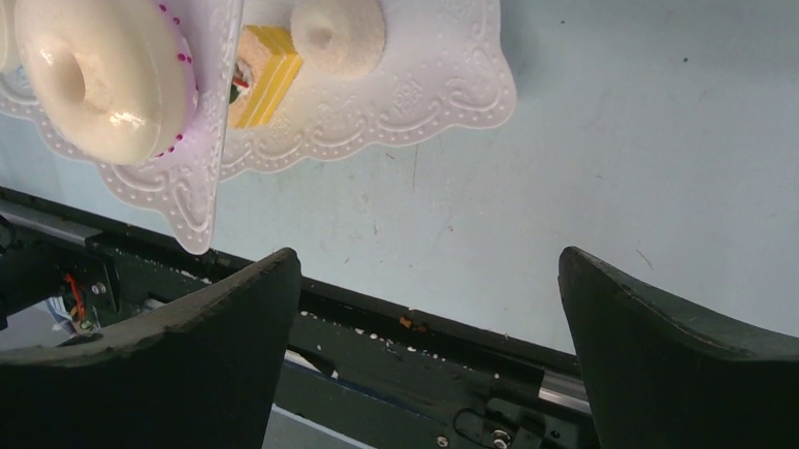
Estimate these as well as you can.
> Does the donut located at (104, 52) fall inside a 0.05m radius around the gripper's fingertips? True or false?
false
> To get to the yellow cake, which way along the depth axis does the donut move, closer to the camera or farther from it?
farther
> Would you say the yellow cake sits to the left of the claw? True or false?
true
